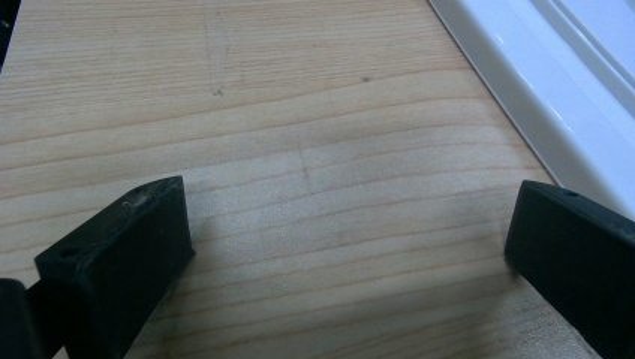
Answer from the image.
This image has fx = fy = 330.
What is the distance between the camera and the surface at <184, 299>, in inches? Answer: 3.6 in
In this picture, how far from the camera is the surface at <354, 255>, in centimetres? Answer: 9.6 cm
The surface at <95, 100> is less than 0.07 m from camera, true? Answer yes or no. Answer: no
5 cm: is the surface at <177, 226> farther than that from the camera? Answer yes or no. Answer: yes
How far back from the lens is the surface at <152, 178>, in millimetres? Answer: 106 mm
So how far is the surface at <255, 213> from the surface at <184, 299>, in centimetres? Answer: 3.1 cm
